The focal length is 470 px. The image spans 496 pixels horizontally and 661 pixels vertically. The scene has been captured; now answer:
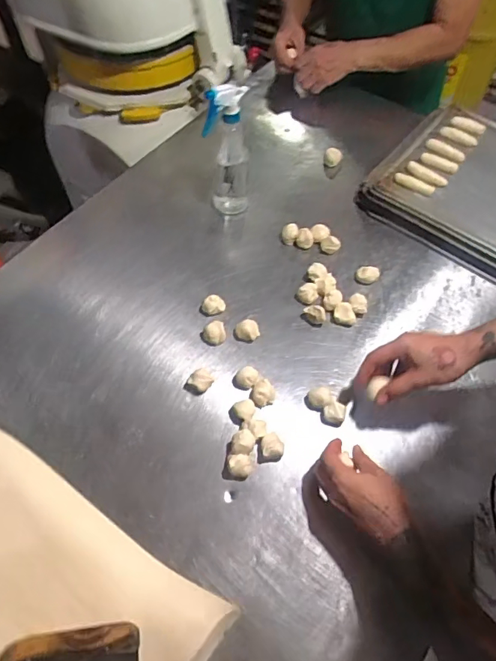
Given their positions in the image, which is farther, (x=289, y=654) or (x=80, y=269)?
(x=80, y=269)

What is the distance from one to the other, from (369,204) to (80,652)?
80.2 cm

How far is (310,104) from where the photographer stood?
1.12m

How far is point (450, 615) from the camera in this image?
0.44m

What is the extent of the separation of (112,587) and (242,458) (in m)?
0.22

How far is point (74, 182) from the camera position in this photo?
1.38 m

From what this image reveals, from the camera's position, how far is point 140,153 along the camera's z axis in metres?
1.19

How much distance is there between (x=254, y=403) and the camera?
696mm

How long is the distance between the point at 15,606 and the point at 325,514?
1.267ft

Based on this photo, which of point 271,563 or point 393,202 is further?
point 393,202

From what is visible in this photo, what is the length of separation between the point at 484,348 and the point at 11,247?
73.79 inches

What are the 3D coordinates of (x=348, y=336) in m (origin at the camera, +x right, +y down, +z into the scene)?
(0.165, 0.009, 0.772)

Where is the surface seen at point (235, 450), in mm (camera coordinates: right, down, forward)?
(-17, 164, 639)

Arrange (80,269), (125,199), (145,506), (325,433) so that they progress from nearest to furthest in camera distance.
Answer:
(145,506), (325,433), (80,269), (125,199)

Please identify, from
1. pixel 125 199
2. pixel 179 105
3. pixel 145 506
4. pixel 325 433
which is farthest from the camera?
pixel 179 105

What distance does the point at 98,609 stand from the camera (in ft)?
1.78

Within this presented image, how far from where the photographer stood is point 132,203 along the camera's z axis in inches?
35.85

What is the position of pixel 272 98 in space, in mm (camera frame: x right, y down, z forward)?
(59, -560, 1131)

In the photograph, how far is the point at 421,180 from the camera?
0.84 m

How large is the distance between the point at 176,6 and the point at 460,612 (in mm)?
1188

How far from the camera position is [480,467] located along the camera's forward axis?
0.67 metres

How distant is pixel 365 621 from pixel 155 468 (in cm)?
32.5

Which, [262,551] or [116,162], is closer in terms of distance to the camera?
[262,551]
